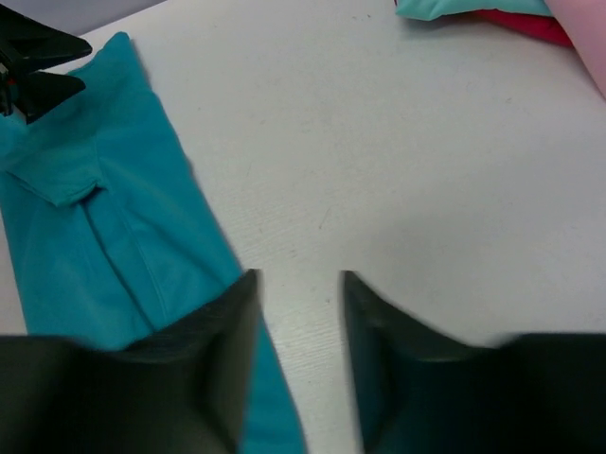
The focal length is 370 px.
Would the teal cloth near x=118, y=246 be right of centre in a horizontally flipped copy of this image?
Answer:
yes
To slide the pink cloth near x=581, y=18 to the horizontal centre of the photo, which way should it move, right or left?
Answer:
left
